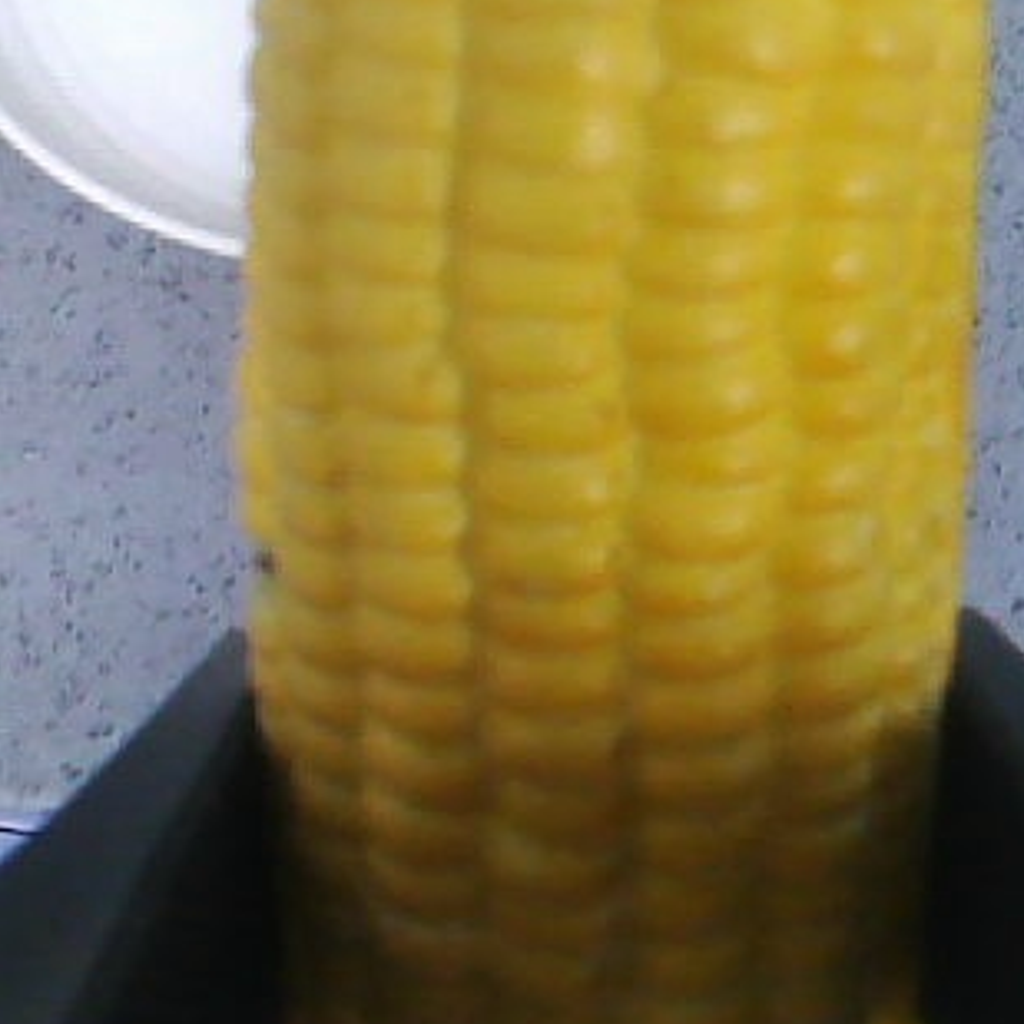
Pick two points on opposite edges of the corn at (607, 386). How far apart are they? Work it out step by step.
Real span ≈ 4.3 cm
Edge pixels: (243, 370), (965, 402)
Apparent span = √((965 − 243)² + (402 − 370)²) = 723 px
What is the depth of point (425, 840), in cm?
8.7
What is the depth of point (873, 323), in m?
0.090
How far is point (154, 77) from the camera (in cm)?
33.6
